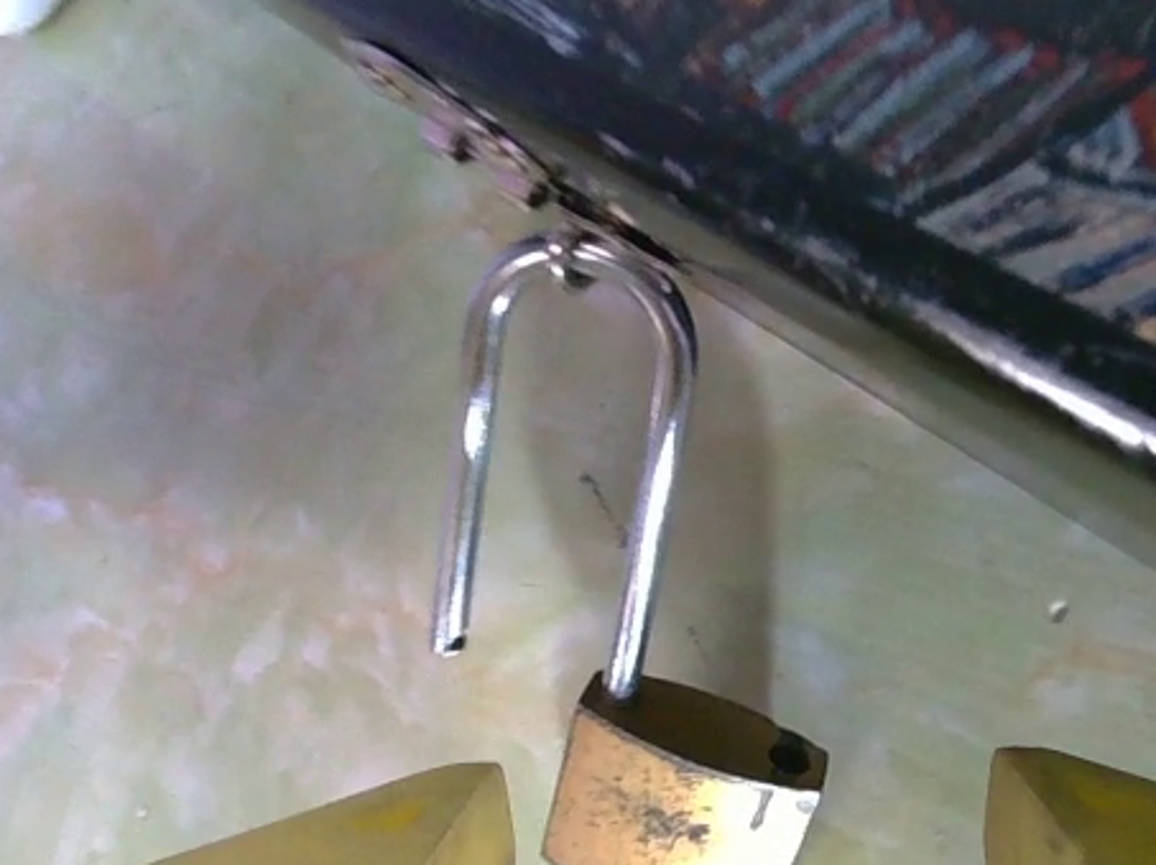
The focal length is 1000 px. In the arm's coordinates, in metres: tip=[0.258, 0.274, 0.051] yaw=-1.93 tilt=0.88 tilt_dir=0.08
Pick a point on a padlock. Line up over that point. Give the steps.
Padlock: pixel (677, 805)
Spot straight below the gripper: (885, 791)
Offset right in the picture ~ -0.017 m
Offset up in the picture ~ -0.001 m
Picture right, in the arm's axes = (cos(yaw), sin(yaw)) = (cos(-1.93), sin(-1.93)) = (-0.352, -0.936)
Picture up, in the arm's axes = (-sin(yaw), cos(yaw)) = (0.936, -0.352)
Move = offset right * picture right + offset up * picture up = -0.017 * (-0.352, -0.936) + (-0.001) * (0.936, -0.352) = (0.005, 0.016) m
Target = tip + move = (0.258, 0.274) + (0.005, 0.016) = (0.263, 0.290) m
Length of the move = sqrt(0.005**2 + 0.016**2) = 0.017 m
Lined up before the move (within 0.02 m)? 0.017 < 0.02, so yes
